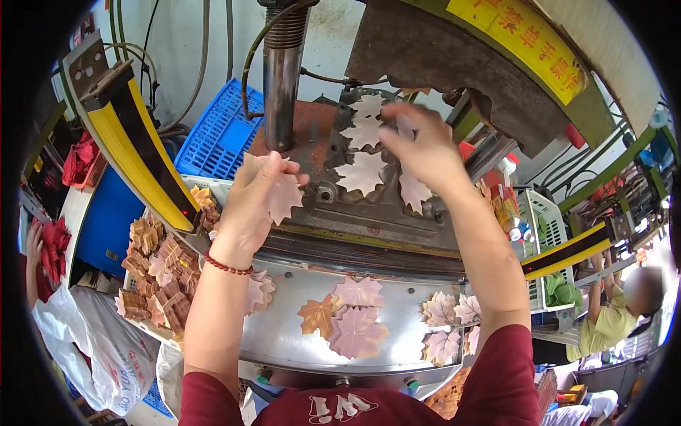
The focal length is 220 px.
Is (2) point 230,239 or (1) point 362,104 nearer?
(2) point 230,239

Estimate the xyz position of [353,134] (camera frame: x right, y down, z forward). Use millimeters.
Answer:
(0, -144, 355)

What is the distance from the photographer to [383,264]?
1.277 ft

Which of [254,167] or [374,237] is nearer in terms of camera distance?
[254,167]

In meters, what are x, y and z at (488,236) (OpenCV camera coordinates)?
(0.153, 0.020, 0.211)

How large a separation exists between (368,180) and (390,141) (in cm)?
7.1

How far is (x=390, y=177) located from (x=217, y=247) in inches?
9.30

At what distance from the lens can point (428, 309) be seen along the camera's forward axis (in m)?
0.411

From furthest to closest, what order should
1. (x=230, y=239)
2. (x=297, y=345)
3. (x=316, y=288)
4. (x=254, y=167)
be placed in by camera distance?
1. (x=316, y=288)
2. (x=297, y=345)
3. (x=254, y=167)
4. (x=230, y=239)

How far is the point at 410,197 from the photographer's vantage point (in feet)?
1.036

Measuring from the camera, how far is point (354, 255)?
381 millimetres

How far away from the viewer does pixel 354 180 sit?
0.990ft

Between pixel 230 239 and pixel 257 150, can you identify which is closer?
pixel 230 239

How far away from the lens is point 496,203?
0.512 m

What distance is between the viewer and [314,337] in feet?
1.143

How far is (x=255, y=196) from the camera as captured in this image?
0.213 metres

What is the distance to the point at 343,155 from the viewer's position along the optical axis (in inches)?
12.71

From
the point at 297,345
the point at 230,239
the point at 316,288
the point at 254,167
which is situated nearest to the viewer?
the point at 230,239

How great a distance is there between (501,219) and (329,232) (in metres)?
0.451

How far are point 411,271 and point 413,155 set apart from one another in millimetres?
248

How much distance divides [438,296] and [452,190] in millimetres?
307

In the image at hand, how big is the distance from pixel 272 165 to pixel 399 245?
9.61 inches

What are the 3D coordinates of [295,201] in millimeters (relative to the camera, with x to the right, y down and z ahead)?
(-73, -22, 271)
